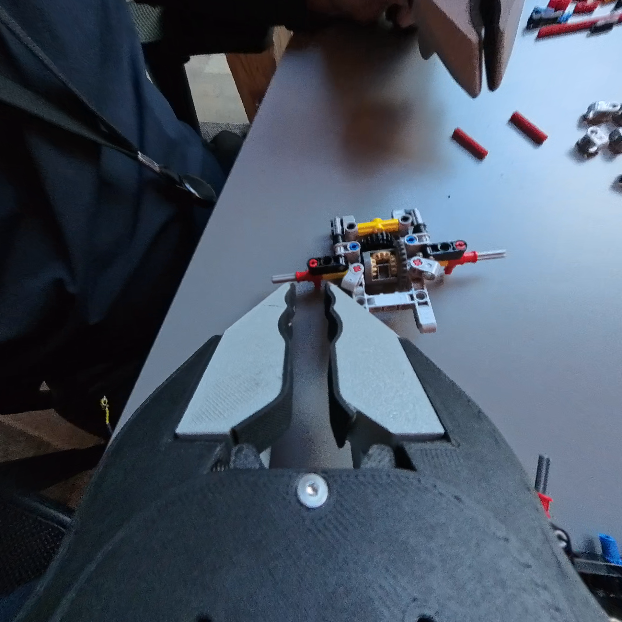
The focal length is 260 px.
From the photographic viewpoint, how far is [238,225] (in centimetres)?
19.8

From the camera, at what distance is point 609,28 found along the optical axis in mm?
203

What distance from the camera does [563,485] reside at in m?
0.124

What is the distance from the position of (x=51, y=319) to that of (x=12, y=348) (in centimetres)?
3.2

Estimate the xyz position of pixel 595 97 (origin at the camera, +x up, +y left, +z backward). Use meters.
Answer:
(0.154, -0.205, -0.188)

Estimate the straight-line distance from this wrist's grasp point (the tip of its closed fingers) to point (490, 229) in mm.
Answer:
124

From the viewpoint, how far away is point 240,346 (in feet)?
0.297

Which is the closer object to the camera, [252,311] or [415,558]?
[415,558]

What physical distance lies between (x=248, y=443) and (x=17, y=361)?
253mm

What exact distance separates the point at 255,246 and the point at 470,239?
0.145 meters

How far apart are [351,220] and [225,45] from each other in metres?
0.326

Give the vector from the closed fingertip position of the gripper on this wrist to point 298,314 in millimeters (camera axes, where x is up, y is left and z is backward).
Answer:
(-16, 7, -17)

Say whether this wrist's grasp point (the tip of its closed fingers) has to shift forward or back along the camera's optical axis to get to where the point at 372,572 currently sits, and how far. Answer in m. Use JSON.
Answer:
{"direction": "back", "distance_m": 0.112}

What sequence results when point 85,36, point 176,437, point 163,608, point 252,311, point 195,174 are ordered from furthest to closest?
point 195,174, point 85,36, point 252,311, point 176,437, point 163,608

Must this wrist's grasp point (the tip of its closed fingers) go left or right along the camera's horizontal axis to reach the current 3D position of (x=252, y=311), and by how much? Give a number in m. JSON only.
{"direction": "left", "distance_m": 0.024}

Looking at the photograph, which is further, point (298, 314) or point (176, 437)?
point (298, 314)

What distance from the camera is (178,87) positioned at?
384mm

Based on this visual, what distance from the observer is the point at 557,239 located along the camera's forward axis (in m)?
0.161

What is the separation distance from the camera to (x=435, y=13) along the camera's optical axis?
0.148 metres

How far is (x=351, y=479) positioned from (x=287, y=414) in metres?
0.031

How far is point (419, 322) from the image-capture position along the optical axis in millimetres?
134

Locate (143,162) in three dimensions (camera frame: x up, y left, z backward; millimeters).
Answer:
(108, 122, -190)

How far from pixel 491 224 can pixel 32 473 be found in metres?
0.502

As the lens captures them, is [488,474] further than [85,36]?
No

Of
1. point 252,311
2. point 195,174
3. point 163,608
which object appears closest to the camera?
point 163,608

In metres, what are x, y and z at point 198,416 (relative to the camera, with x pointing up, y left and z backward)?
(-0.027, 0.029, -0.068)

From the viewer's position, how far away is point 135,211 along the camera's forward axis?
0.679ft
